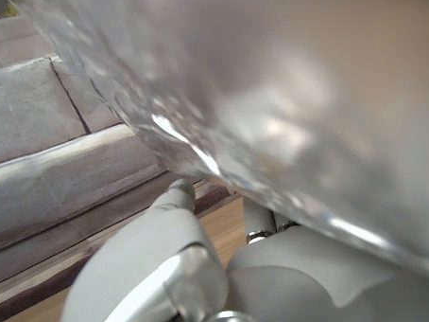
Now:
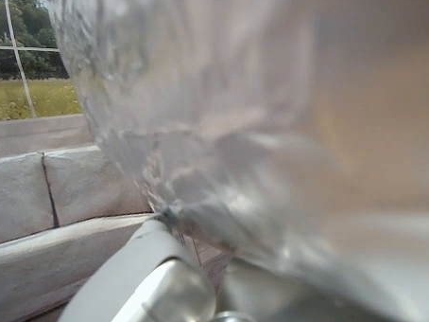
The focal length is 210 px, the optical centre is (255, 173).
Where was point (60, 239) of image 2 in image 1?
[96, 144]
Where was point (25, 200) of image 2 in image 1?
[52, 109]
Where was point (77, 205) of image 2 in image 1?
[100, 112]
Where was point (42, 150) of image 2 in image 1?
[47, 54]
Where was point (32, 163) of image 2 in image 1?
[43, 70]
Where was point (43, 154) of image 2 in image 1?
[51, 59]
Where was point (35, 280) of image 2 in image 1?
[87, 178]
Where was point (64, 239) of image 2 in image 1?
[99, 143]
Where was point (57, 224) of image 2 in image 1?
[88, 131]
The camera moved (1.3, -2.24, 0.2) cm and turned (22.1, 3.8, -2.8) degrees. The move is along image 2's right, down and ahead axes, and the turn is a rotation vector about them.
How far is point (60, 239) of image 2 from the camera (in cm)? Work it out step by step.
Match in image 1: (96, 144)
Lens distortion: small, but non-square pixels can throw off triangulation
Estimated depth ≈ 37.2 cm
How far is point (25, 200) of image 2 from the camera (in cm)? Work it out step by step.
Match in image 1: (52, 109)
Lens distortion: small, but non-square pixels can throw off triangulation
Estimated depth ≈ 38.1 cm
